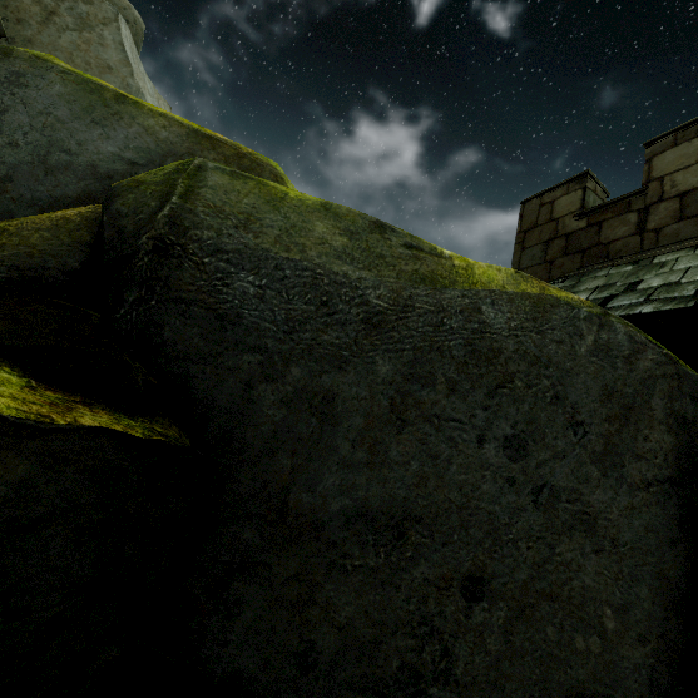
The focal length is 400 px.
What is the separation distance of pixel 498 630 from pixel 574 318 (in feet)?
7.59

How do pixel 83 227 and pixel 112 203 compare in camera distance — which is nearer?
pixel 112 203

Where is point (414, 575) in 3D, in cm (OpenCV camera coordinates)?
(45, 156, 273)

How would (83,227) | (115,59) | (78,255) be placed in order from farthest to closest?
1. (115,59)
2. (83,227)
3. (78,255)

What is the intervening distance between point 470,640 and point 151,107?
553 centimetres

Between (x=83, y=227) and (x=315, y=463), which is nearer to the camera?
(x=315, y=463)

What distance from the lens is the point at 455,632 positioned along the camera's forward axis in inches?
105

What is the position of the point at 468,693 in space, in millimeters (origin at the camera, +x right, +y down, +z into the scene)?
(782, 2258, 2585)

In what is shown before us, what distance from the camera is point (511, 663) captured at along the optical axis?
2.65 metres

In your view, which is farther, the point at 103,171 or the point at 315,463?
the point at 103,171

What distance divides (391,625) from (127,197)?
11.2ft

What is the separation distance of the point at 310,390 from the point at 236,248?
1.07 meters

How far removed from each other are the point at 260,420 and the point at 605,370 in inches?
102

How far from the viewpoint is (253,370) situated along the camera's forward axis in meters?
2.70

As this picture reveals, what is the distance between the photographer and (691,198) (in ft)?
16.5

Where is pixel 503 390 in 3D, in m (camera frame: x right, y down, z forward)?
(1.14, 0.31, 2.94)

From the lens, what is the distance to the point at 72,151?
3802 mm

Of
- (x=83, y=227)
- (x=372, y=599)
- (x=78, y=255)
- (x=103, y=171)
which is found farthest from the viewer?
(x=103, y=171)

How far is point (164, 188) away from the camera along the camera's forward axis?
275 cm

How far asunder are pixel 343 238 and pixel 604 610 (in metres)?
3.29

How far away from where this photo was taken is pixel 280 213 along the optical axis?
2.97 metres

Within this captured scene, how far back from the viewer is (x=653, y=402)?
10.2ft

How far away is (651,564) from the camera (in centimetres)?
289
